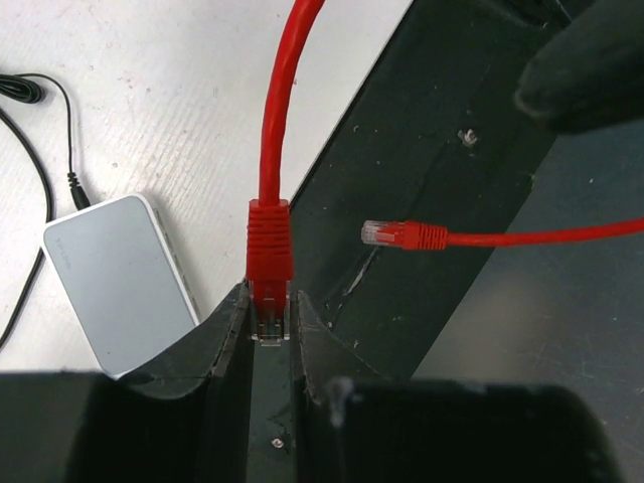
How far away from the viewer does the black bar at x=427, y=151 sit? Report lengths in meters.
Approximately 0.291 m.
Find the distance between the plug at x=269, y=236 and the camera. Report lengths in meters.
Approximately 0.121 m.
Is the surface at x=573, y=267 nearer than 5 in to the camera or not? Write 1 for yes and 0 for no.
0
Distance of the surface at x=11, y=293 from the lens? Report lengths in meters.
Approximately 0.265 m.
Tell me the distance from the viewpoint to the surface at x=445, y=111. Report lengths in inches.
Approximately 11.4 in.
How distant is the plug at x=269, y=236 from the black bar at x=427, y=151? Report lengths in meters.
Approximately 0.198 m.
